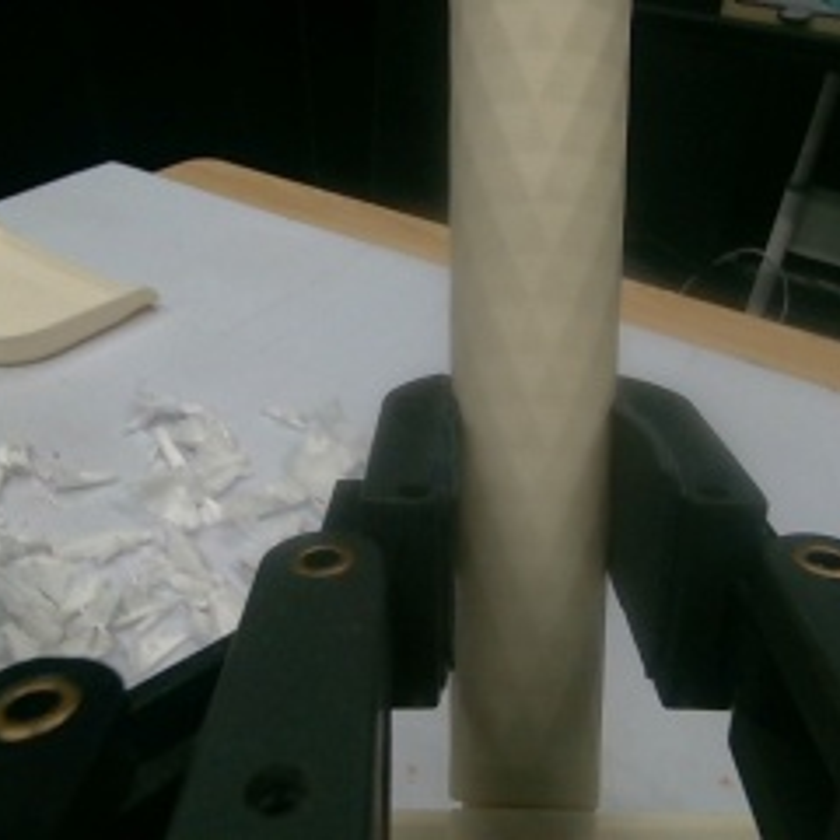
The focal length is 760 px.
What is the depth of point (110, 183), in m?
0.606
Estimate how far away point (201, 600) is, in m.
0.290
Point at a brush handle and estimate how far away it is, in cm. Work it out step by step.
Position in the image: (537, 351)
Edges: (465, 418), (608, 422)
Span in the image = sqrt((608 - 465)^2 + (422 - 418)^2) = 143 px
Real span ≈ 1.8 cm
Depth = focal length * real span / span in the image = 760 * 1.8 / 143 = 9.6 cm
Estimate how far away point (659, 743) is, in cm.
25.6
